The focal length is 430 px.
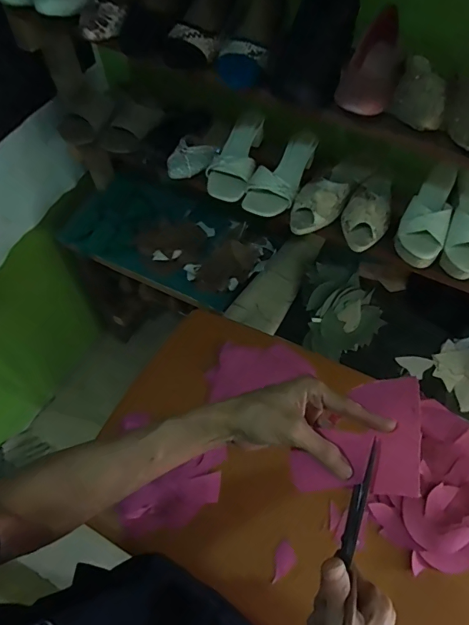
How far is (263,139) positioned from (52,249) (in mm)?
632

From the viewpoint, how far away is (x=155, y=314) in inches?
66.78

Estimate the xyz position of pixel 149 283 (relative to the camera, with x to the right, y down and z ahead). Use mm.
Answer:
(-208, -68, 1068)

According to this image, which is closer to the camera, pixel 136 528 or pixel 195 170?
pixel 136 528

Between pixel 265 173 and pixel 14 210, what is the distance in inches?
22.23

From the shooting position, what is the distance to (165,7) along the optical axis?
27.34 inches

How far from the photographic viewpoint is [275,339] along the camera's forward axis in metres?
0.893

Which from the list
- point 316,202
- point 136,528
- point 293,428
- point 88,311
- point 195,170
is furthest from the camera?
point 88,311

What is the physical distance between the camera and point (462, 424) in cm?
78.2

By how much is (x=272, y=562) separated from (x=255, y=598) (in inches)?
2.27

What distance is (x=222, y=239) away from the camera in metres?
1.127

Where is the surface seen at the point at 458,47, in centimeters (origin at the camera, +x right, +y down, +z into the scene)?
(41.1, -48.3, 80.7)

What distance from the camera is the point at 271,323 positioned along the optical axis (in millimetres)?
982

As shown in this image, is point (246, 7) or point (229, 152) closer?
point (246, 7)

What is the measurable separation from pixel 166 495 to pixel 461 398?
0.652 m

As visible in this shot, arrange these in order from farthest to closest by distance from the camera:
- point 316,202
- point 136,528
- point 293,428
point 316,202, point 136,528, point 293,428

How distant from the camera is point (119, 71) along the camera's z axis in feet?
3.558

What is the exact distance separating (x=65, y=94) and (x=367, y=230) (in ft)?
2.405

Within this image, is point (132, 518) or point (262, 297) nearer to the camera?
point (132, 518)

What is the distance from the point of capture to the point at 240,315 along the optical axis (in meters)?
0.976

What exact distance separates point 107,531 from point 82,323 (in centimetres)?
83.8

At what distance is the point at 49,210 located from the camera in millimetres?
1151

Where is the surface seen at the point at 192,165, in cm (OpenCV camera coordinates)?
(-8.5, -29.7, 90.1)
